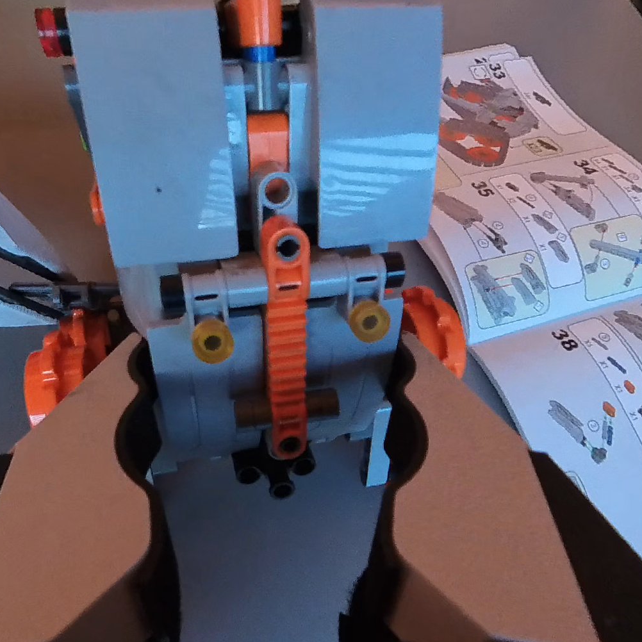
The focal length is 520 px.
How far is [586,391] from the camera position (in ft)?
0.773

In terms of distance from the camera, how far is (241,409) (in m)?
0.113

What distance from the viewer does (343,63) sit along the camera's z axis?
0.321 feet

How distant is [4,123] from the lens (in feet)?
0.887

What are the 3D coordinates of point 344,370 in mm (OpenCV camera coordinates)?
(5, 13, 122)

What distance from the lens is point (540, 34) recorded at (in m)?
0.372

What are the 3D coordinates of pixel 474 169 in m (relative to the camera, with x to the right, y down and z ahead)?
(0.078, -0.075, 0.289)

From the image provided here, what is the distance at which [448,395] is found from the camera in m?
0.106

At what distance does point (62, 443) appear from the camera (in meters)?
0.087

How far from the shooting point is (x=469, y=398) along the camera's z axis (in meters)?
0.106

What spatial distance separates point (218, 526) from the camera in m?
0.188
